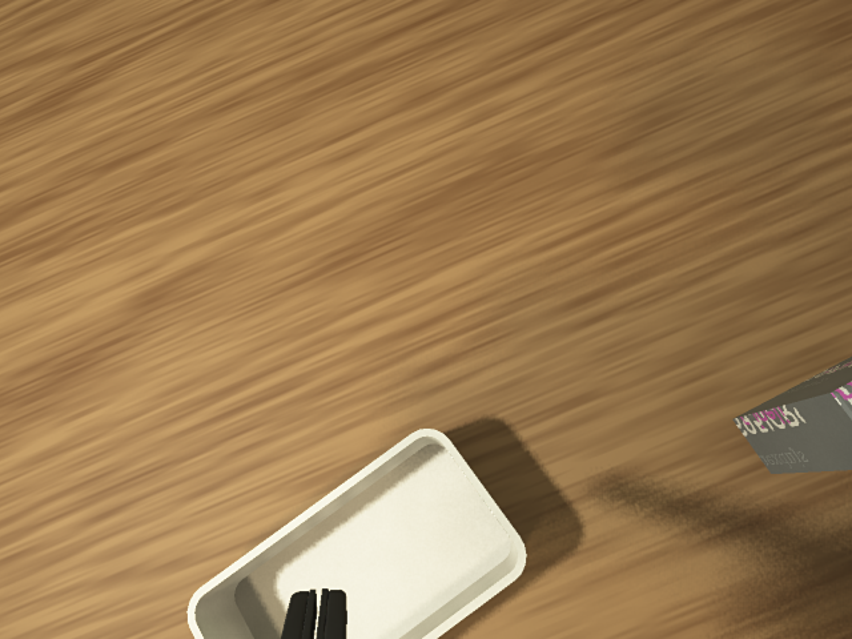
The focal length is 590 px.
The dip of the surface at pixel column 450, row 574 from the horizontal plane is 0 degrees.
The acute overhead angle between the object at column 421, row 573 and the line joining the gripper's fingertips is 32 degrees.
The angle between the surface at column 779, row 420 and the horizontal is 90 degrees.
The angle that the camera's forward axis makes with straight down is 17 degrees.
